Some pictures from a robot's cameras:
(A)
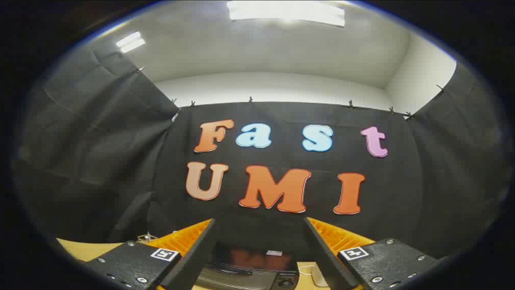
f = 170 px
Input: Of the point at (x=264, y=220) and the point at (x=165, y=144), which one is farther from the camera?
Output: The point at (x=165, y=144).
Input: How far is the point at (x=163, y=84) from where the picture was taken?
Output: About 90.4 inches.
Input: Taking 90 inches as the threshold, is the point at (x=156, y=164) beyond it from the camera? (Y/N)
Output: N.
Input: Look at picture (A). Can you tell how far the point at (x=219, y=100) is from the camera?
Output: About 77.4 inches.
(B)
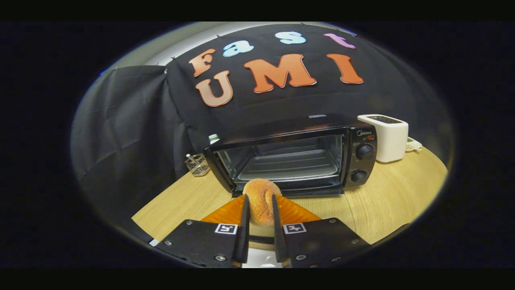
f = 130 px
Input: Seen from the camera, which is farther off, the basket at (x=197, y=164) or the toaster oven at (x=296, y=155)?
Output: The basket.
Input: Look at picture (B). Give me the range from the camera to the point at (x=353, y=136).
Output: About 6.7 inches.
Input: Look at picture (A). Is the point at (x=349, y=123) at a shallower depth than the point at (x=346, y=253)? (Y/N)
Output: N.
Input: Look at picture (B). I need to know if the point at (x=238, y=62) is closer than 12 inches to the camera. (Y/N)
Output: N.
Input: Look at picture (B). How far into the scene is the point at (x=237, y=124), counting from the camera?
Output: About 31.5 inches.
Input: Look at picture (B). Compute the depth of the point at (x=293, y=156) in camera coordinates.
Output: About 14.6 inches.
